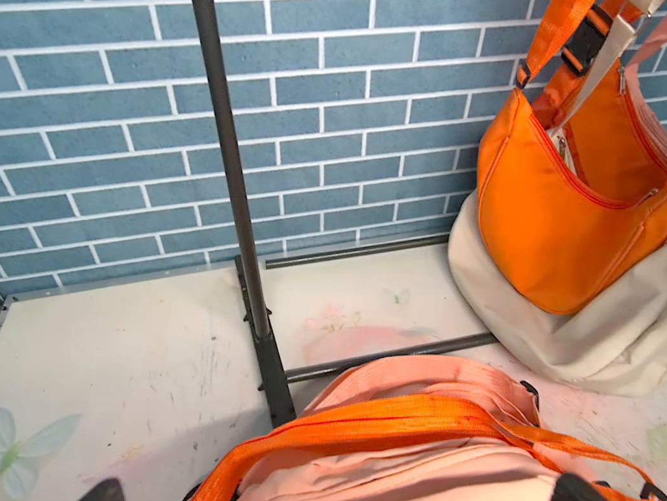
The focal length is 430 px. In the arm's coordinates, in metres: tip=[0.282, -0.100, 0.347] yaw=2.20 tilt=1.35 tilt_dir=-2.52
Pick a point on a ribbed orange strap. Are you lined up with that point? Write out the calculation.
Ribbed orange strap: pixel (368, 419)
Where the gripper would land if lowered straight down: below the picture
Gap right in the picture ≈ 0.035 m
Gap up in the picture ≈ 0.147 m
Picture right, in the arm's axes = (cos(yaw), sin(yaw)) = (cos(2.20), sin(2.20)) = (-0.589, 0.808)
Picture up, in the arm's axes = (-sin(yaw), cos(yaw)) = (-0.808, -0.589)
Move = gap right × picture right + gap up × picture up = 0.035 × (-0.589, 0.808) + 0.147 × (-0.808, -0.589) = (-0.139, -0.058) m
Target = tip + move = (0.282, -0.100) + (-0.139, -0.058) = (0.143, -0.158) m
Distance to move = √((-0.139)² + (-0.058)²) = 0.151 m
Lined up (within 0.02 m)? 0.151 ≥ 0.02, so no
